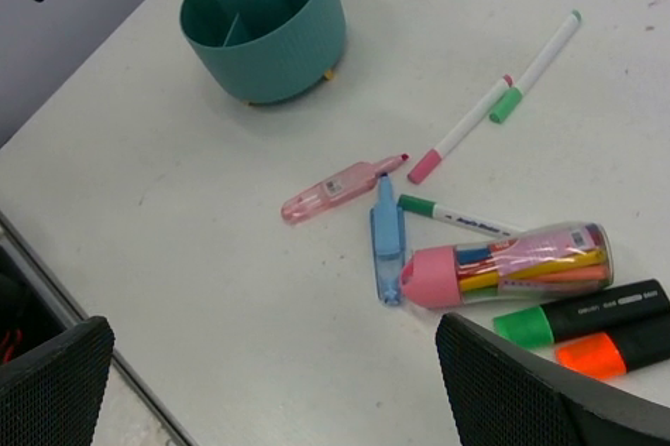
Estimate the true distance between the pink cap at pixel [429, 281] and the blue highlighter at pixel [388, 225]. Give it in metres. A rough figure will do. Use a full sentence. The pink cap at pixel [429, 281] and the blue highlighter at pixel [388, 225] are 0.07 metres apart.
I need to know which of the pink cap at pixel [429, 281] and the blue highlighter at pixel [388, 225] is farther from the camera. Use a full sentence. As for the pink cap at pixel [429, 281] and the blue highlighter at pixel [388, 225], the farther away is the blue highlighter.
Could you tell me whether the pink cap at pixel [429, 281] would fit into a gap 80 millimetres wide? yep
